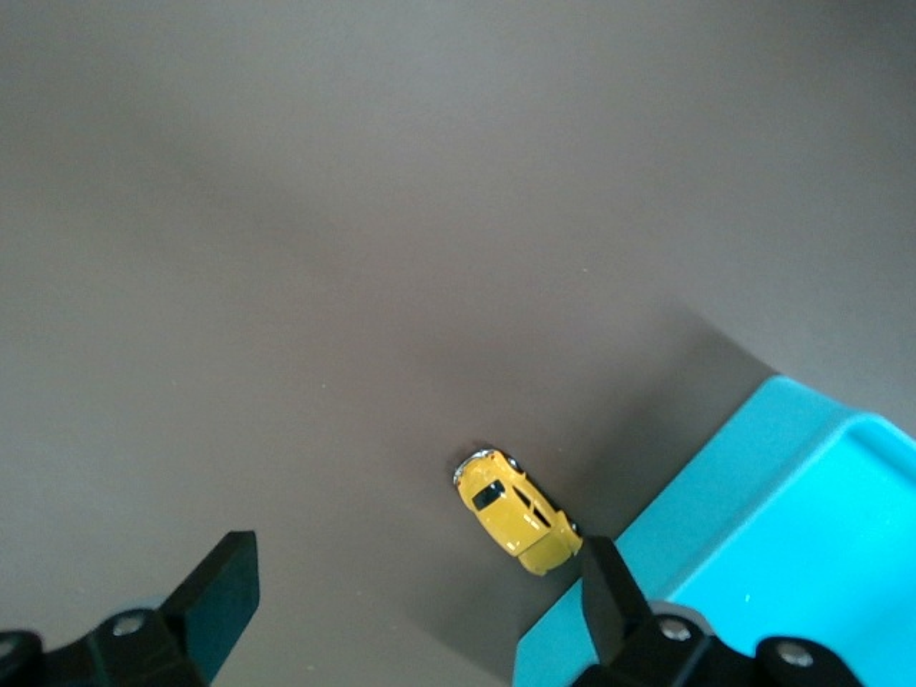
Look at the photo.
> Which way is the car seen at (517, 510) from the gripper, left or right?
right
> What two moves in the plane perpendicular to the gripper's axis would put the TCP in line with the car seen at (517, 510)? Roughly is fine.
right 5 centimeters; down 8 centimeters
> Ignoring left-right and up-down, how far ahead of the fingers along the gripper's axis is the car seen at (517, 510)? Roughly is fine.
22 centimeters
